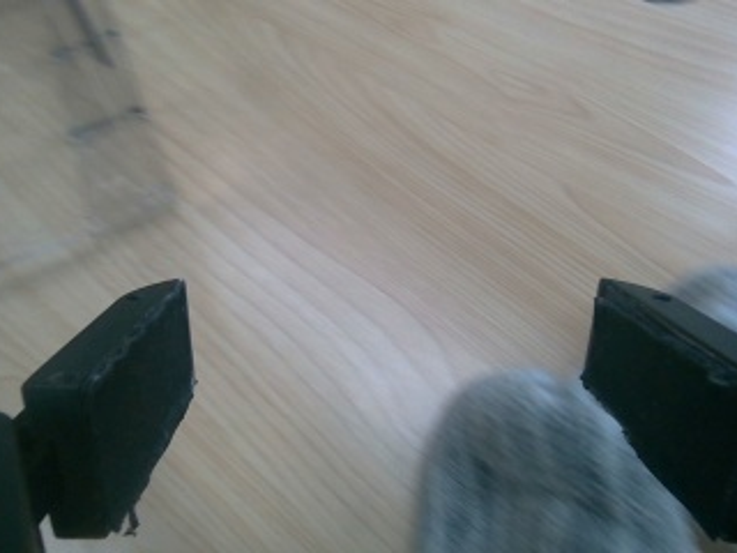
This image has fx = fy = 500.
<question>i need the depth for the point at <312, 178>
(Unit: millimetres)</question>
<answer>Close to 248 mm.</answer>
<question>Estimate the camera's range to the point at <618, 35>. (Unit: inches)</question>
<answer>About 11.6 in.</answer>
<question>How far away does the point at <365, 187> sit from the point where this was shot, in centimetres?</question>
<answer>The camera is 24.5 cm from the point at <365, 187>.</answer>
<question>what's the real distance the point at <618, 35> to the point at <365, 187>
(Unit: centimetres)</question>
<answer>Around 18.3 cm.</answer>
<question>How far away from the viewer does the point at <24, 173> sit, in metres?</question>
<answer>0.256 m, roughly.</answer>
